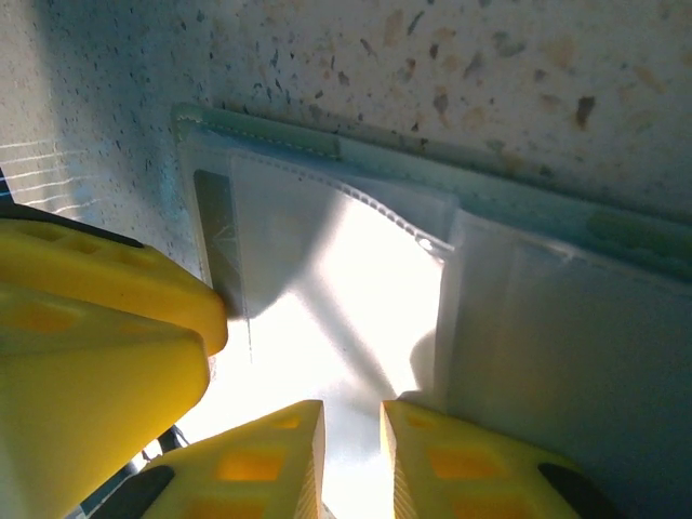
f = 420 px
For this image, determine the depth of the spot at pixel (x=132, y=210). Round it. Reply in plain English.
18 cm or so.
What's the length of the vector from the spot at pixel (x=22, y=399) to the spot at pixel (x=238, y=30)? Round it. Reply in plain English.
Around 8 cm.
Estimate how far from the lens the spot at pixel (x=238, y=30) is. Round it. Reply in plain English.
Somewhere near 9 cm.
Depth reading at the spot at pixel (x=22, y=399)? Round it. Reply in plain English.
It's about 6 cm away.
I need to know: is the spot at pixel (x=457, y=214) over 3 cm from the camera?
yes
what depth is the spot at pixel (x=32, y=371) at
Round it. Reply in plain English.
It's 6 cm away.
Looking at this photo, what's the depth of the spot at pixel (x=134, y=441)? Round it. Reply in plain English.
8 cm, roughly.
